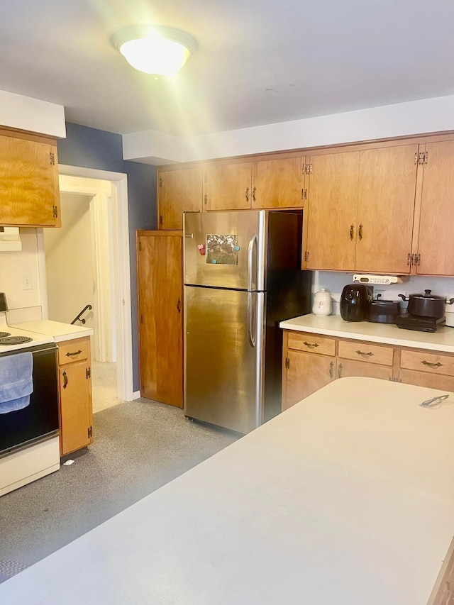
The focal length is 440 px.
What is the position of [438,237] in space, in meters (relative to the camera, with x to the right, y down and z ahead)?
(1.36, -0.42, 2.82)

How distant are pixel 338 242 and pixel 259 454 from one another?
2.29 meters

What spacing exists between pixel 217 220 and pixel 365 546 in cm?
264

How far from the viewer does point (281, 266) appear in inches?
128

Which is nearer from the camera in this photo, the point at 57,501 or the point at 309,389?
the point at 57,501

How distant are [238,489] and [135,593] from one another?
36cm

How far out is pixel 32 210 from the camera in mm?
2898

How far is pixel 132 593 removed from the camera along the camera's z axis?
74cm

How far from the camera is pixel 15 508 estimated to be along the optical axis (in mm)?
2482

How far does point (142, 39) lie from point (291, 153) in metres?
1.69

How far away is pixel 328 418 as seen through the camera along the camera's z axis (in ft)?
4.77

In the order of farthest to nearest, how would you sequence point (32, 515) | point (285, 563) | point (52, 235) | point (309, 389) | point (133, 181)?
1. point (52, 235)
2. point (133, 181)
3. point (309, 389)
4. point (32, 515)
5. point (285, 563)

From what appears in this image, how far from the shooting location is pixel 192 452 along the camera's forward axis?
3131 mm

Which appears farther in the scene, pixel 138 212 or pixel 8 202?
pixel 138 212

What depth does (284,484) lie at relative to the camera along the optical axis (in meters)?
1.07

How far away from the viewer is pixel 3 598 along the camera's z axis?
0.73 meters

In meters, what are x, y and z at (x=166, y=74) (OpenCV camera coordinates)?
(-0.29, -1.08, 2.08)

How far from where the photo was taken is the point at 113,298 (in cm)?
514

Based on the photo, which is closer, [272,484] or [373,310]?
[272,484]

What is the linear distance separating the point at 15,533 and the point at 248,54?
8.75 ft

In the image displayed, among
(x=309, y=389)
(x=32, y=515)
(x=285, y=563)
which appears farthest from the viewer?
(x=309, y=389)

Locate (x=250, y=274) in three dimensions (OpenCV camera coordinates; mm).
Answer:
(163, -195, 3100)

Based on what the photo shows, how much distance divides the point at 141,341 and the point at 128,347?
136mm
